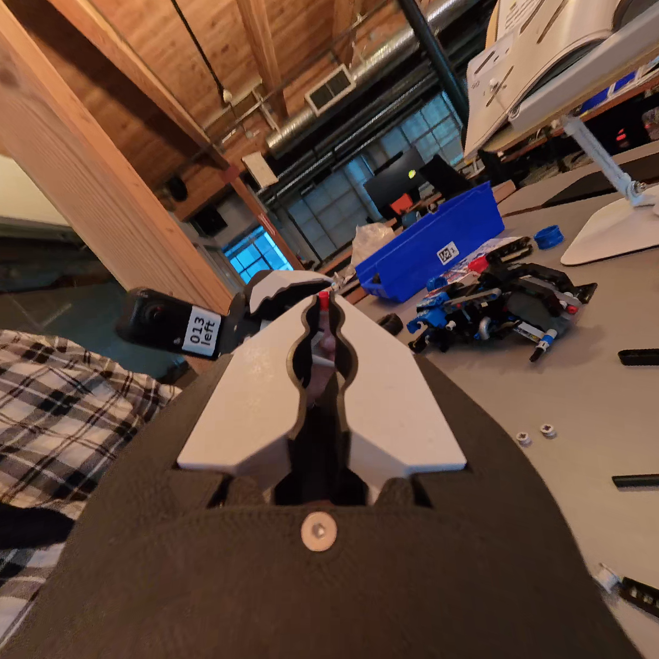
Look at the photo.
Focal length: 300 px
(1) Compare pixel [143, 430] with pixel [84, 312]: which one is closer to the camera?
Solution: pixel [143, 430]
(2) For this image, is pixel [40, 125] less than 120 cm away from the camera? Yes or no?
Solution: yes
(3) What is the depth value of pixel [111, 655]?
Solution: 3.7 cm
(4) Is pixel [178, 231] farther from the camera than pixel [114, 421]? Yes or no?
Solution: yes
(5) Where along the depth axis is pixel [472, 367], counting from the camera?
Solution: 30.3 cm
